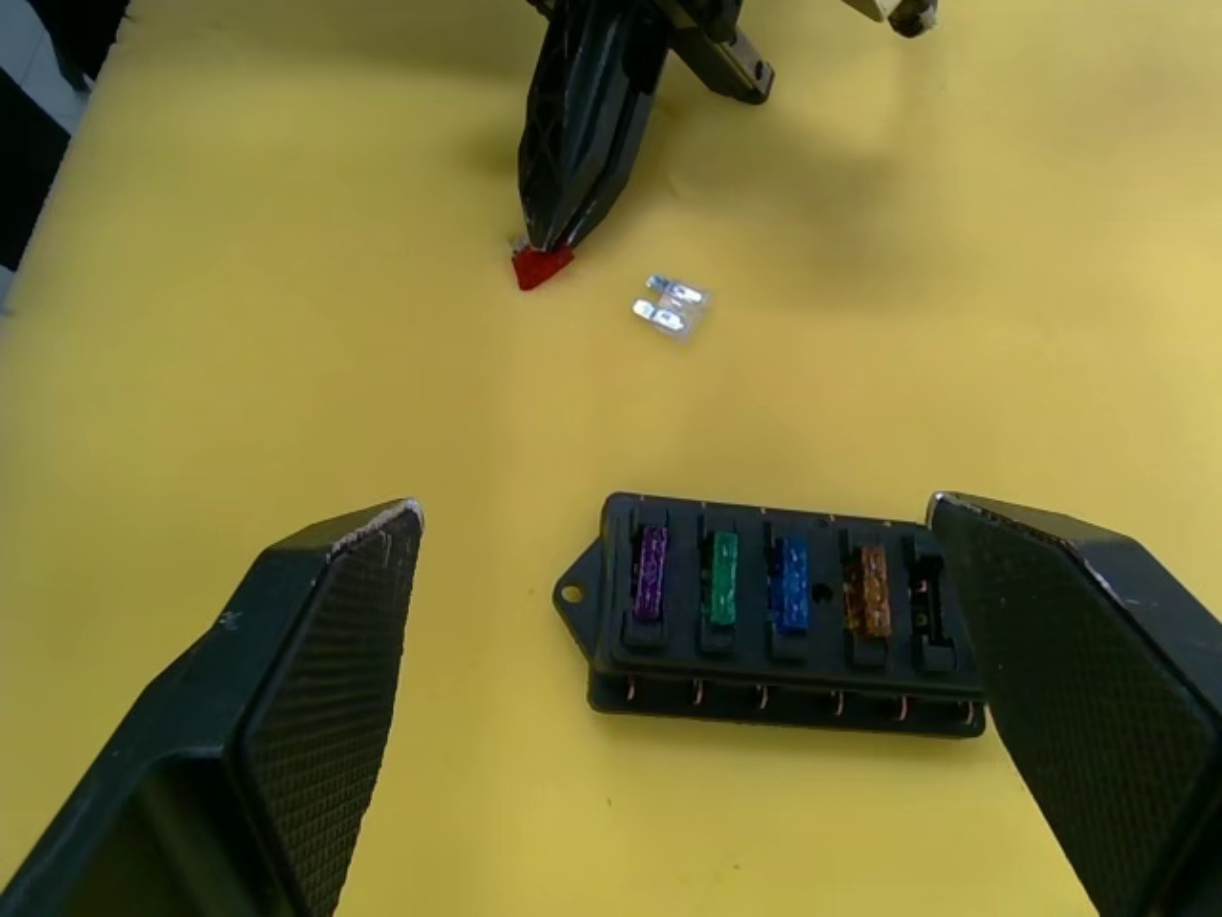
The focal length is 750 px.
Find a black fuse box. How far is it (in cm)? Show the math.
Position in the image: (707, 610)
Endpoints: (764, 723), (780, 511)
Apparent span = sqrt((780 - 764)**2 + (723 - 511)**2) = 213 px
Real span ~ 4.9 cm
Distance from the camera = focal length * real span / apparent span = 750 * 4.9 / 213 = 17.3 cm
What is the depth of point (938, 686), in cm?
16.4
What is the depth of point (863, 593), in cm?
16.9
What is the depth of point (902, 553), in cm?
17.7
